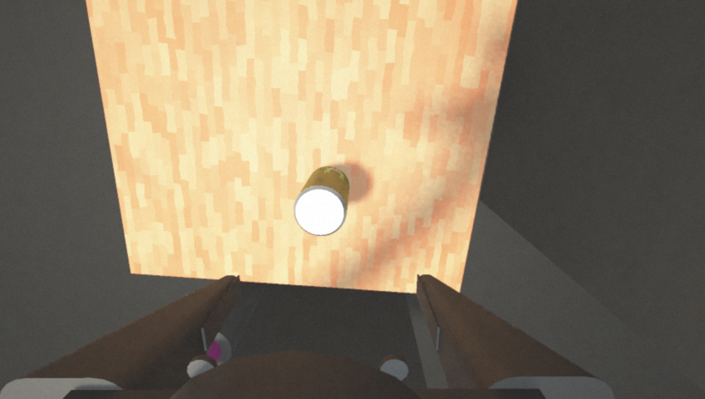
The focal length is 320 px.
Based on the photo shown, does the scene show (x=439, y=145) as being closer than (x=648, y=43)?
Yes

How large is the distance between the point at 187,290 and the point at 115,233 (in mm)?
354

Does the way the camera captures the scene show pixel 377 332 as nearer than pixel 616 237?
No

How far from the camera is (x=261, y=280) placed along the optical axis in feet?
1.833

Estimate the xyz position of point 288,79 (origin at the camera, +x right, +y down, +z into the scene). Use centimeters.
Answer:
(-9.1, -17.2, 45.6)

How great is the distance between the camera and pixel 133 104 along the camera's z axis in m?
0.471

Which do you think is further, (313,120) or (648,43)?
(648,43)

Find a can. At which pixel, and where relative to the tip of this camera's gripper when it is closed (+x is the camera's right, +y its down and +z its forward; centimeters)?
(322, 202), offset (-2.6, -3.0, 25.8)

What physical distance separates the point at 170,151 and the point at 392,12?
1.264 ft

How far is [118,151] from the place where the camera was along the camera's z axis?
49.3cm

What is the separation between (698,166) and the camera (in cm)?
43.8

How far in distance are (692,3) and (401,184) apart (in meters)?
0.491

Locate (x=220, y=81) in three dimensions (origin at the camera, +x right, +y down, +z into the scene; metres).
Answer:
(-0.190, -0.171, 0.459)

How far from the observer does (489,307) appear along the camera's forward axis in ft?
4.344

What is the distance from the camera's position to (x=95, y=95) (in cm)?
109.5

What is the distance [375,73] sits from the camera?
0.452 m

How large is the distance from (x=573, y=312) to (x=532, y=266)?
0.297m

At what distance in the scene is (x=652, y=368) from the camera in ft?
4.602
